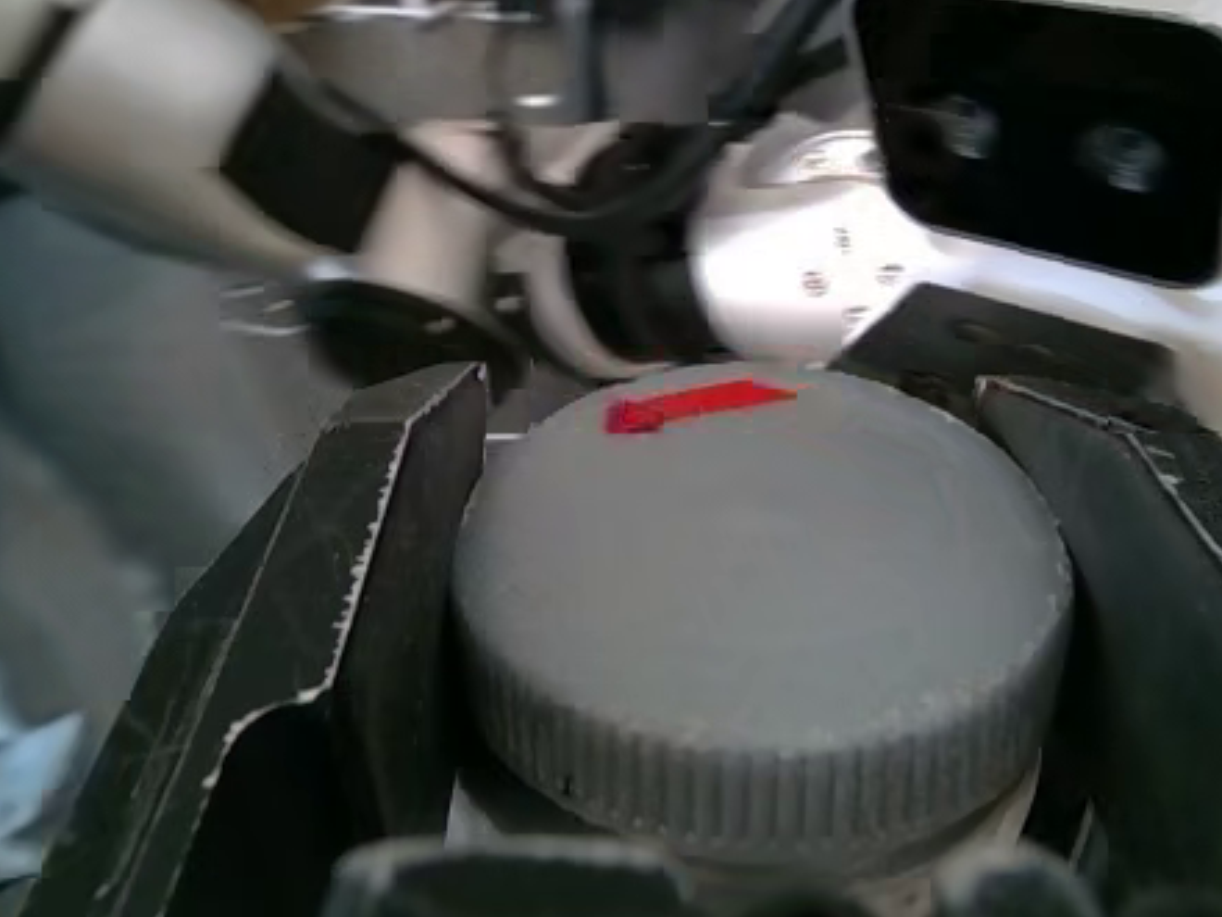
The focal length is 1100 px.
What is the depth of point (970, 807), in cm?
6.9
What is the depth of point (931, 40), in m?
0.115
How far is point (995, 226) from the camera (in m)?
0.124
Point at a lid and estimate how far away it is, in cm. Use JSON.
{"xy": [762, 593], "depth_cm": 7.7}
